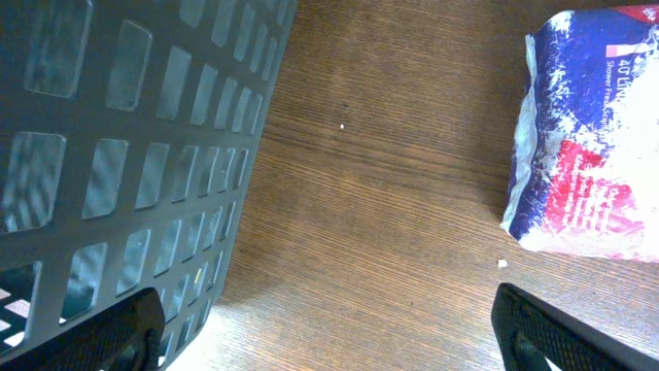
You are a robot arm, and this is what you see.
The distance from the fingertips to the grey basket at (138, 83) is 95 millimetres.
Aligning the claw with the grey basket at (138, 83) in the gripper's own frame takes 64 millimetres to the left and 54 millimetres up.
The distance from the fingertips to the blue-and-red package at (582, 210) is 156 millimetres.
